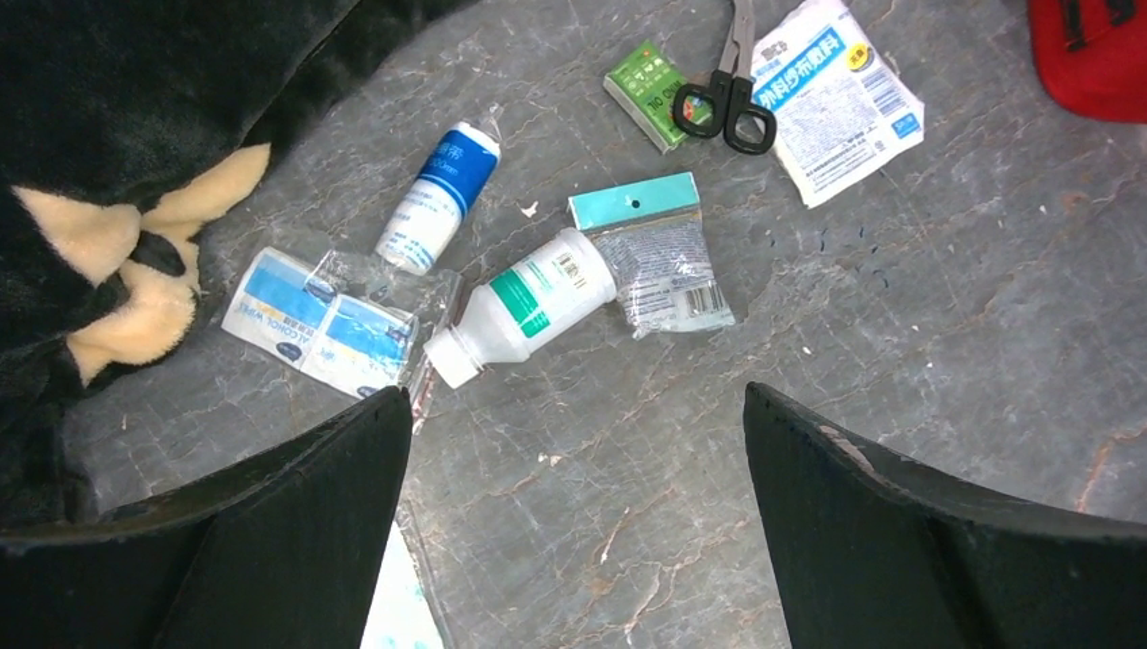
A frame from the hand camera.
Measure the width of the white green-labelled plastic bottle at (551, 290) from the image. Give it in cm. Reply in plain English. -> The white green-labelled plastic bottle at (551, 290) is approximately 4 cm in width.
how big is the white green-labelled plastic bottle at (551, 290) lengthwise
Give it in cm. Reply in plain English. -> Measured along its longest side, the white green-labelled plastic bottle at (551, 290) is about 10 cm.
Do you think the white green-labelled plastic bottle at (551, 290) or the scissors is closer to the camera? Reply in plain English. -> In this photo, of the white green-labelled plastic bottle at (551, 290) and the scissors, the one closer to the camera is the white green-labelled plastic bottle.
